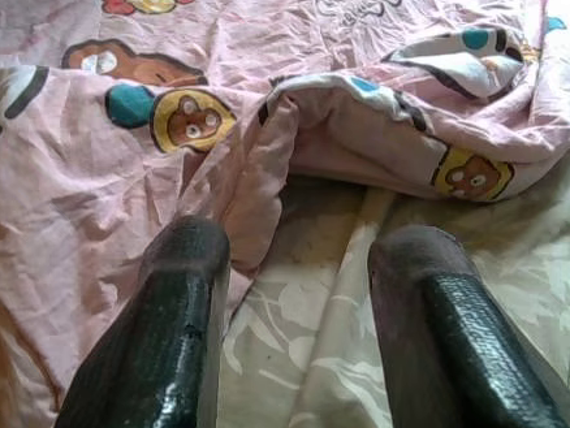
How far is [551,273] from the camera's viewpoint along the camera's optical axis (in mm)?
447

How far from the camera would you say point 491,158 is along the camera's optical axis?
0.442 metres

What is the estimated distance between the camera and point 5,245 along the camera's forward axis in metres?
0.341

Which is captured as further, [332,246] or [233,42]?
[233,42]

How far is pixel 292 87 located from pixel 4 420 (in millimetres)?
301

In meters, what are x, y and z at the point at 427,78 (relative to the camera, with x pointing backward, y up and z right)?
(-0.516, 0.131, 0.138)

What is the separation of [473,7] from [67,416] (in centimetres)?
72.4

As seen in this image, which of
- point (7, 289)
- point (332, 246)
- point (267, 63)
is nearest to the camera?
point (7, 289)

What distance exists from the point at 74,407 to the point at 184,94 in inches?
16.00

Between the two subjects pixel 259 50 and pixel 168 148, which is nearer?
pixel 168 148

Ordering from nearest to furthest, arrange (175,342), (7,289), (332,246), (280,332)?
1. (175,342)
2. (7,289)
3. (280,332)
4. (332,246)

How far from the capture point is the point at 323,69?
58.1cm

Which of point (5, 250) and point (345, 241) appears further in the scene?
point (345, 241)

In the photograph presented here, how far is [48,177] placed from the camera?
0.372 metres

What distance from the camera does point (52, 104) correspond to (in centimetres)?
40.4

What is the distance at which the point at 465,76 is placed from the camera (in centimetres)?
52.8

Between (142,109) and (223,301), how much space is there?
1.221ft

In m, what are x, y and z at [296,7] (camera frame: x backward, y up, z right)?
(-0.673, 0.264, 0.014)

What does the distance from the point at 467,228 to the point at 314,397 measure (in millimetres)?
217

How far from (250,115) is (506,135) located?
21.4cm

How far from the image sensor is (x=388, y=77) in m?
0.513

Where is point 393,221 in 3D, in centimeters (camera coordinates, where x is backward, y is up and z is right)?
(-46.9, -0.7, 9.6)

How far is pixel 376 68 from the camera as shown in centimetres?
52.3
